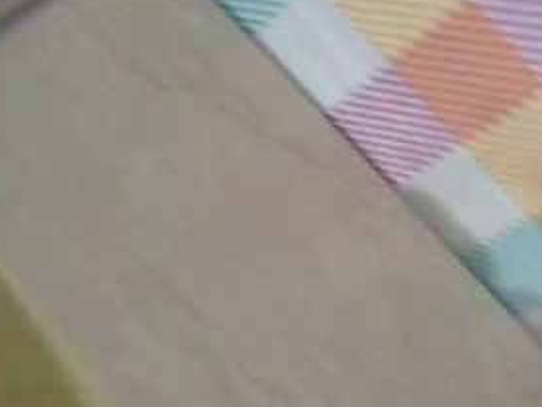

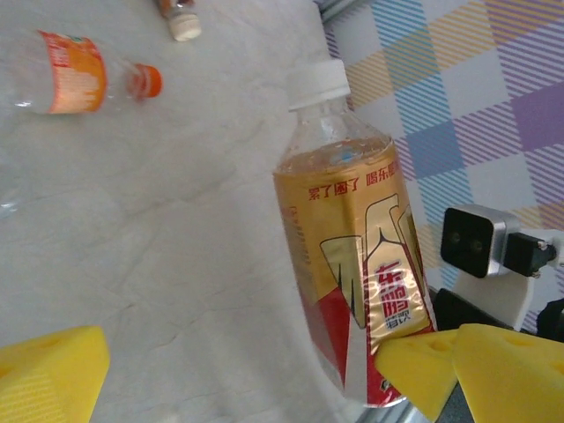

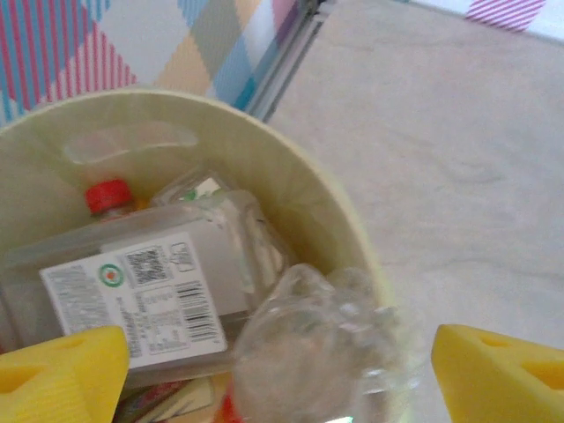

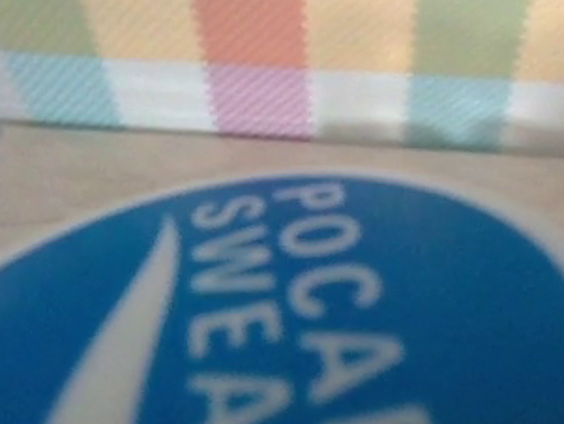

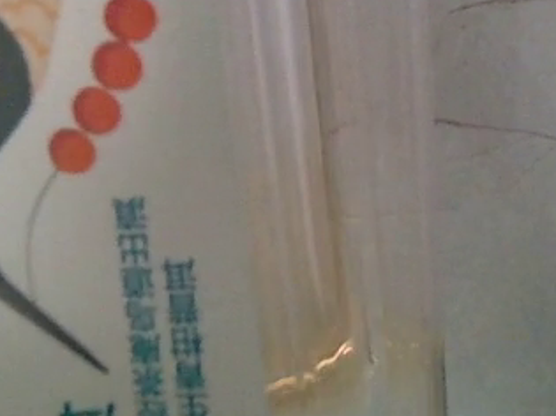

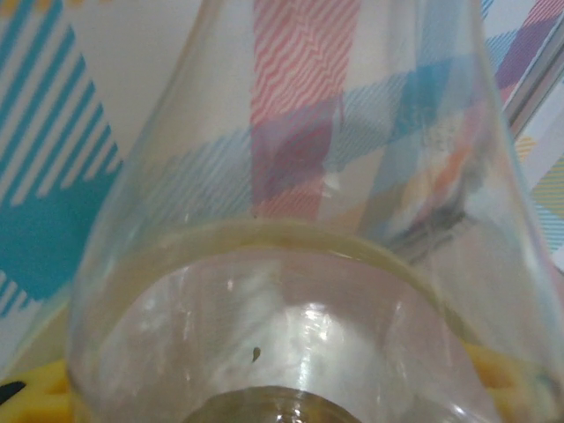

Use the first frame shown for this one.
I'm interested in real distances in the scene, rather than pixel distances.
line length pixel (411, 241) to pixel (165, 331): 25.9 cm
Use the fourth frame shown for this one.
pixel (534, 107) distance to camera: 63.0 cm
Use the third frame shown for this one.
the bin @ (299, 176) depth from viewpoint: 18.0 cm
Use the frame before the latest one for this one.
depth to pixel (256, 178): 10.3 cm
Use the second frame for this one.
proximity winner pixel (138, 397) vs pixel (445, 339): pixel (445, 339)
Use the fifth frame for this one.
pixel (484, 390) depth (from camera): 10.4 cm
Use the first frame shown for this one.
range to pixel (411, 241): 66.7 cm
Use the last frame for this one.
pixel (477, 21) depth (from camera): 32.1 cm
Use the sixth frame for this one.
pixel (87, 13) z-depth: 14.3 cm
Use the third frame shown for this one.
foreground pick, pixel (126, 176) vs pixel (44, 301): pixel (44, 301)
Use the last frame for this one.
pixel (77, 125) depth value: 17.3 cm
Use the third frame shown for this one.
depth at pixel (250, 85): 56.0 cm
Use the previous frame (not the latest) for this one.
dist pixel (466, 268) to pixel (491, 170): 1.5 cm
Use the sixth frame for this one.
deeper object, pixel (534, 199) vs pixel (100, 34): pixel (534, 199)
